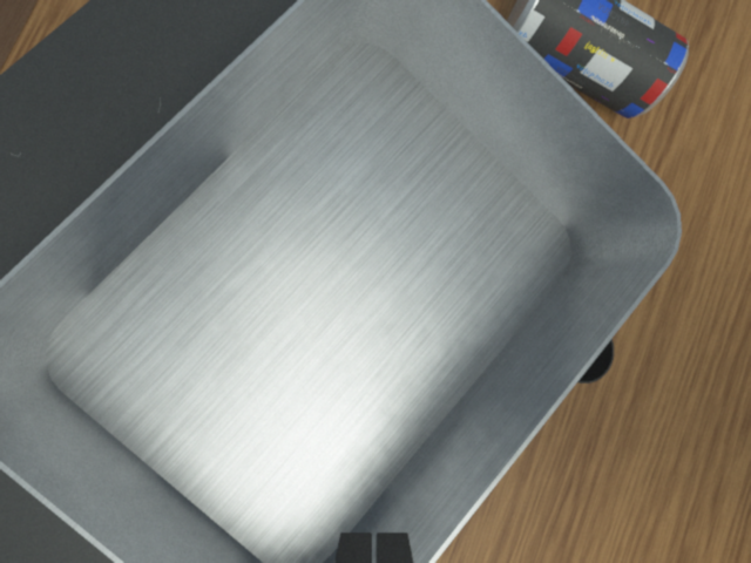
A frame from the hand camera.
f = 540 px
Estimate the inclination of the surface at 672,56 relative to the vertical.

85 deg

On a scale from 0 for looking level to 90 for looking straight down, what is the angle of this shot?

79 deg

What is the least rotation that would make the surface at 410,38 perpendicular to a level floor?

0 deg

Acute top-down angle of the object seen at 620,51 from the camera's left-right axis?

25 deg

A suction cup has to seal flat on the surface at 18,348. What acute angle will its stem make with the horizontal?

0 deg

